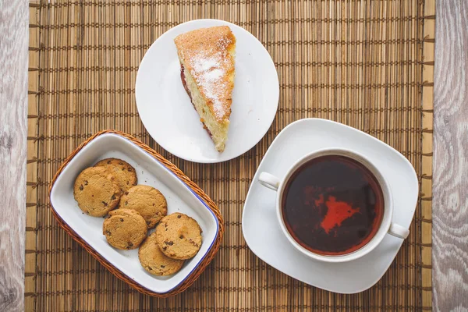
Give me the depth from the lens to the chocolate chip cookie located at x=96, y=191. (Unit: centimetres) 77.1
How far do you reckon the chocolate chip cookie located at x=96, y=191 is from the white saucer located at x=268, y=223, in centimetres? 20.3
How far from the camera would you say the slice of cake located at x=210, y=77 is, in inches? 30.4
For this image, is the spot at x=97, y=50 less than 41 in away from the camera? yes
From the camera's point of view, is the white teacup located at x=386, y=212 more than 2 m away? no
